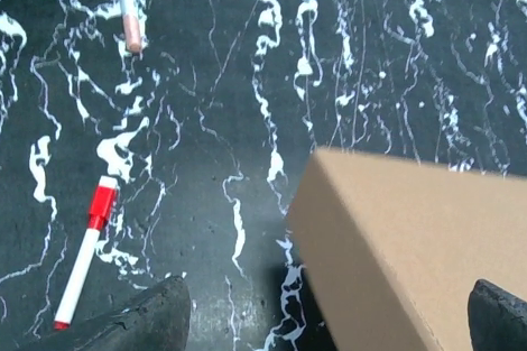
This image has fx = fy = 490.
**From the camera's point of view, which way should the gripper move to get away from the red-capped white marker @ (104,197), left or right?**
right

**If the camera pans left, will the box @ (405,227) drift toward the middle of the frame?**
no

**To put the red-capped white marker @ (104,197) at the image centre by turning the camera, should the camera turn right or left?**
left

